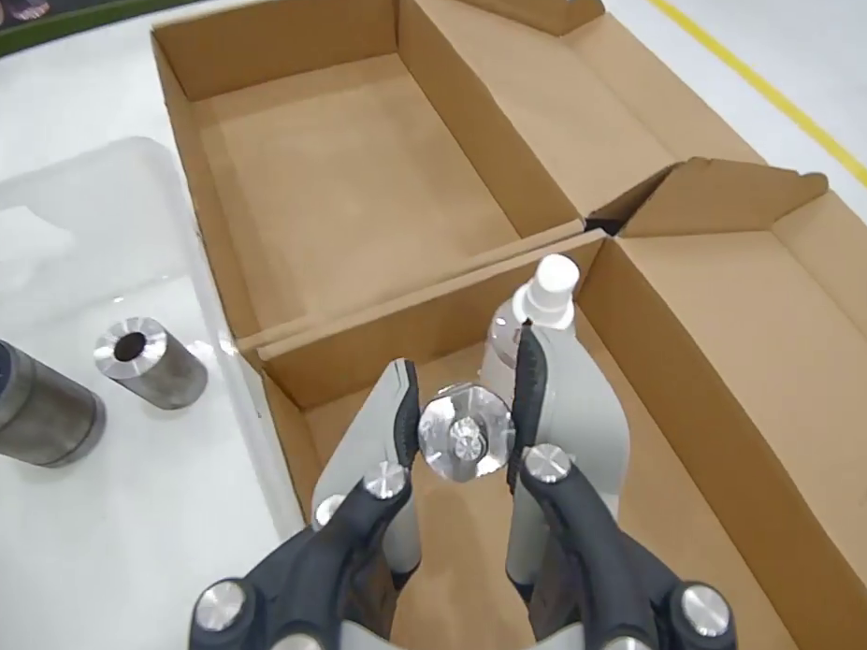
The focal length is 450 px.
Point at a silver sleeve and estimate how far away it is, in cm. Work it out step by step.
Pixel: (149, 363)
Edge pixels: (108, 328), (193, 403)
Size in pixels = √((193 − 108)² + (403 − 328)²) = 113 px
Actual size ≈ 6.2 cm
Distance = focal length × actual size / size in pixels = 450 × 6.2 / 113 = 24.7 cm
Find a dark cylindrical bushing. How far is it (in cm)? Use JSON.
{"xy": [10, 412], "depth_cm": 21.2}
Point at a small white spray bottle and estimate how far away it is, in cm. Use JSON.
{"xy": [552, 283], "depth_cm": 16.5}
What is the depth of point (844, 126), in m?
1.611
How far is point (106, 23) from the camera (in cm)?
71.7
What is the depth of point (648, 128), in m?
0.445
